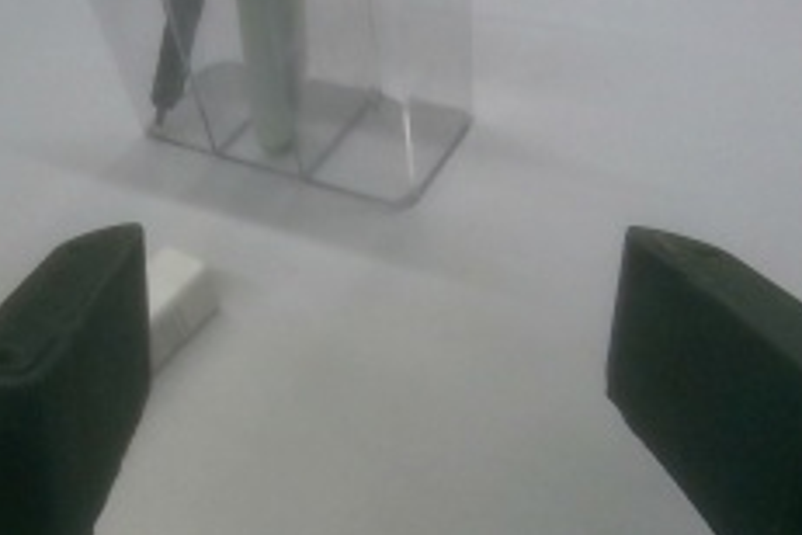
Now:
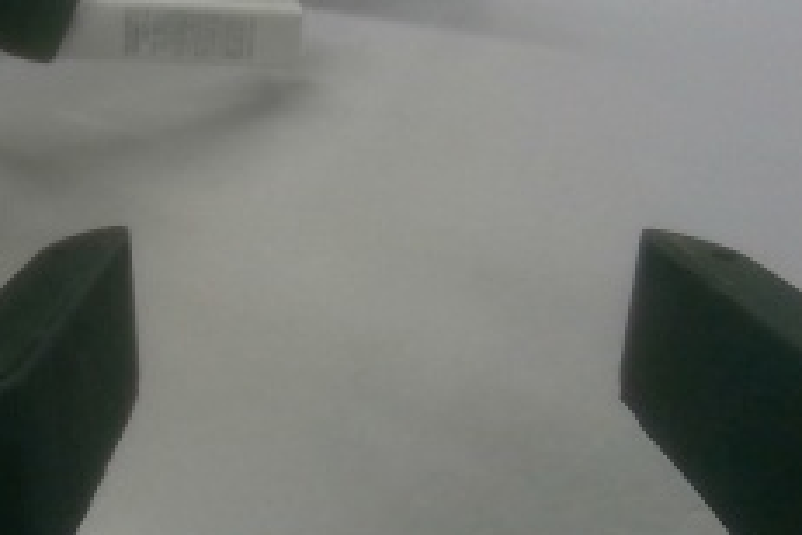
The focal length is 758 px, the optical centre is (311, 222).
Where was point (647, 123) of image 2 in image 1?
[586, 397]
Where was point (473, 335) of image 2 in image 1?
out of view
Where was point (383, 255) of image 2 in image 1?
out of view
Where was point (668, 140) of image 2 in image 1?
[608, 423]
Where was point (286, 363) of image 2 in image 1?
out of view
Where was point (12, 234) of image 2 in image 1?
out of view
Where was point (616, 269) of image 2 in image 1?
out of view
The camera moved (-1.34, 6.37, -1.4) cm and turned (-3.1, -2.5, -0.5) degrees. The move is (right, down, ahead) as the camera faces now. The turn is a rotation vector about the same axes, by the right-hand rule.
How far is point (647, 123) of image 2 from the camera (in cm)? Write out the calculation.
Same point in image 1: (586, 397)
Lens distortion: small
Without the rotation = (586, 397) rotated by (3.1, 2.5, 0.5) degrees = (619, 359)
Disparity in y = 359 - 123 = 236 px
Pixels from centre = 359 - 222 = 137 px
Depth = (focal length · move down - pixels from centre · move ahead) / disparity = (758 · 6.37 - 137 · (-1.4)) / 236 = (4828.46 - (-191.8)) / 236 = 5020.26 / 236 = 21.3 cm
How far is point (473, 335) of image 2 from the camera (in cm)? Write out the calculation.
Same point in image 1: out of view, so can't triangulate
Depth ≈ 17.5 cm
